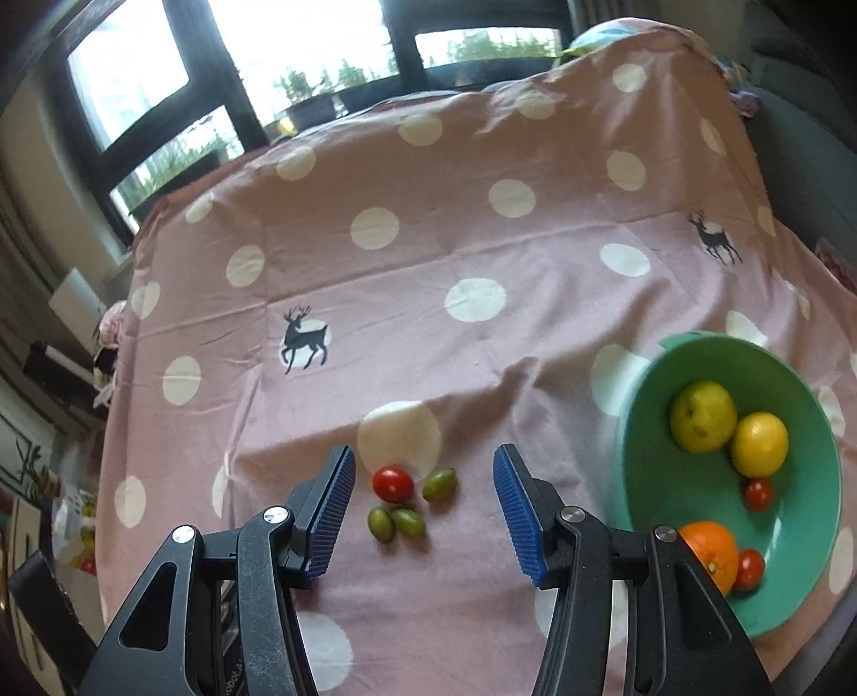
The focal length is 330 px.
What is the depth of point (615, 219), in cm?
37.5
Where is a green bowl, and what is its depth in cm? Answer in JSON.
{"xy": [632, 417], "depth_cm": 15.8}
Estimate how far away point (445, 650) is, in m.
0.158
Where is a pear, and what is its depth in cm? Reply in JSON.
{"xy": [703, 417], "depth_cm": 16.4}
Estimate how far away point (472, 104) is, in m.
0.413
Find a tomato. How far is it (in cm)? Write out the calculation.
Location: (393, 483)
Endpoints: (372, 489), (414, 482)
Size in the image = √((414 - 372)² + (489 - 482)²) = 43 px
True size ≈ 3.1 cm
Depth = focal length × true size / size in the image = 330 × 3.1 / 43 = 23.8 cm
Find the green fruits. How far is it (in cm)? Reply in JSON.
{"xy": [408, 522], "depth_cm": 21.2}
